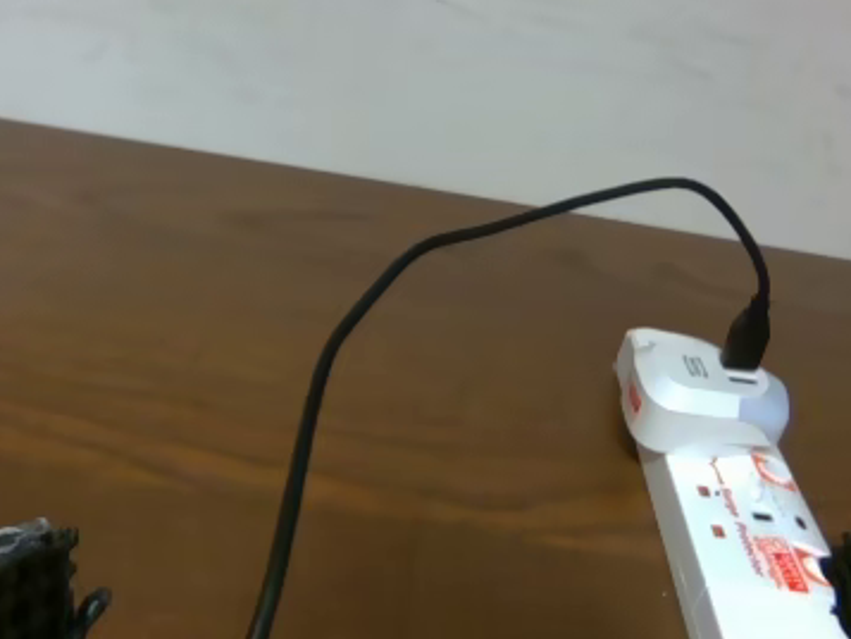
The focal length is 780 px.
sideways offset of the socket located at (x=747, y=561) from fingertips ... right: 117 mm
the socket located at (x=747, y=561) depth along approach from the gripper tips ... 157 mm
